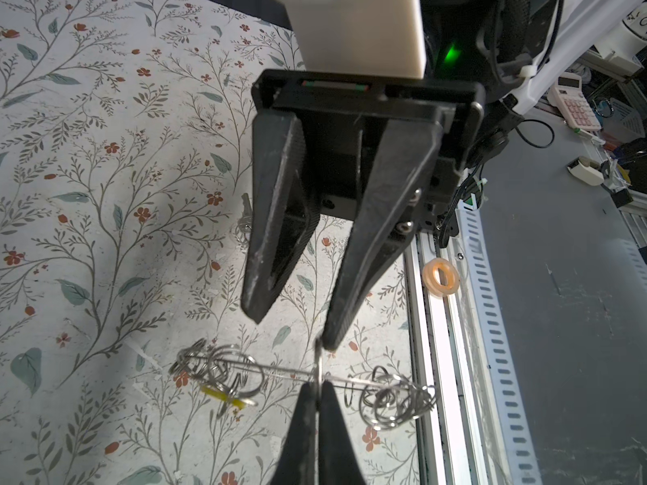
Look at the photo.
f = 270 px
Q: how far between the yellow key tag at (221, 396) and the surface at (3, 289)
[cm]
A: 20.6 cm.
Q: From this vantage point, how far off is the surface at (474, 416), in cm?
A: 31.0 cm.
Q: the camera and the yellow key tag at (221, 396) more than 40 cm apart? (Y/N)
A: N.
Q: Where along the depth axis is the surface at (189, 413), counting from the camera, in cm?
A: 23.2 cm.
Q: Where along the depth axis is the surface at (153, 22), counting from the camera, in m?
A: 0.407 m.
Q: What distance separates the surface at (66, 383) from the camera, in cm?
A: 21.5 cm.
